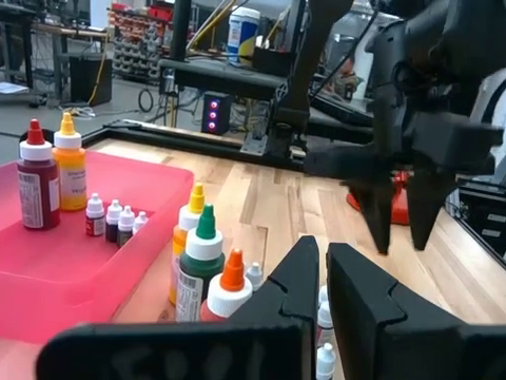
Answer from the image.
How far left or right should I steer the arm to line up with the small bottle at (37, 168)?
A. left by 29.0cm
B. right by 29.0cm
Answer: A. left by 29.0cm
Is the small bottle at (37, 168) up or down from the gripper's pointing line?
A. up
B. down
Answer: B. down
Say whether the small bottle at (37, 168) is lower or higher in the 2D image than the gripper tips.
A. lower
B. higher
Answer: B. higher
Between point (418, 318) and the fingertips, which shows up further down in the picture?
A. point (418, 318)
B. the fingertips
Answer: A. point (418, 318)
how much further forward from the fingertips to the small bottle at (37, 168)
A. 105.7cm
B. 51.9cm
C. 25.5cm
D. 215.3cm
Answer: C. 25.5cm
